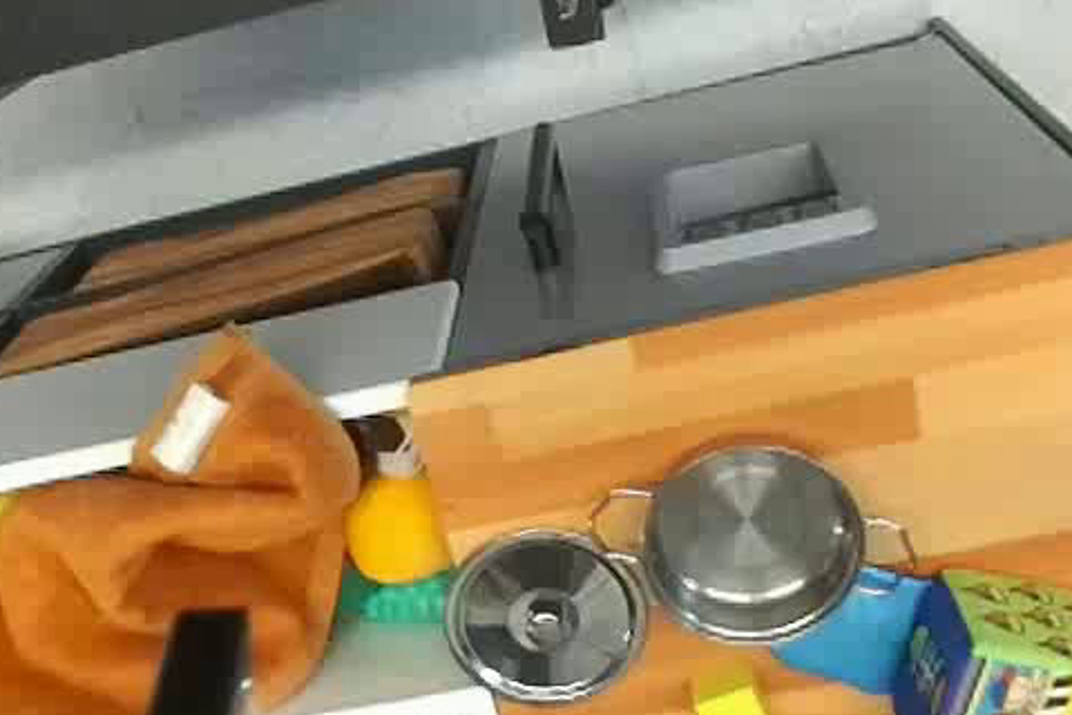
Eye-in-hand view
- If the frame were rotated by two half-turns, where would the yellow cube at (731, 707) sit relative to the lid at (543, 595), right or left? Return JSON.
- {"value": "right"}
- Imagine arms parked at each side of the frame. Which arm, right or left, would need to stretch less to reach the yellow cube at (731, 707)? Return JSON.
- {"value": "right"}
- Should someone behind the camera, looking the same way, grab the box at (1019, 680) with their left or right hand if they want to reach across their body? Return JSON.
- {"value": "left"}
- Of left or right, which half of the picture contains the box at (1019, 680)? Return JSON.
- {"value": "right"}
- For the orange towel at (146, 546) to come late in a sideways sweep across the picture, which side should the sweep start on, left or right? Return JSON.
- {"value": "right"}
